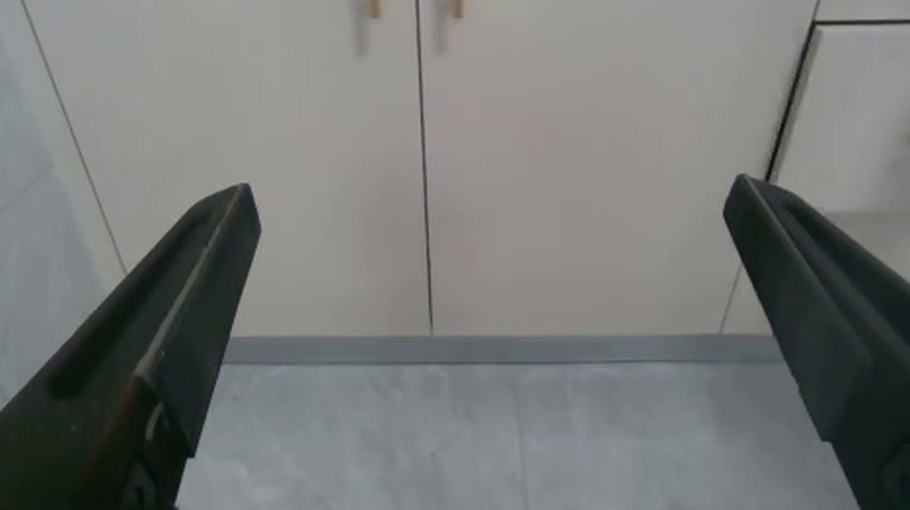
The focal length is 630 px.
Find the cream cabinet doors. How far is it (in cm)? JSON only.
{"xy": [410, 104], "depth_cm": 68.8}
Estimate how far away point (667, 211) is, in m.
0.773
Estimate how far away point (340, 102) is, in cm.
68.6
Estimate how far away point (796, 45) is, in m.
0.656
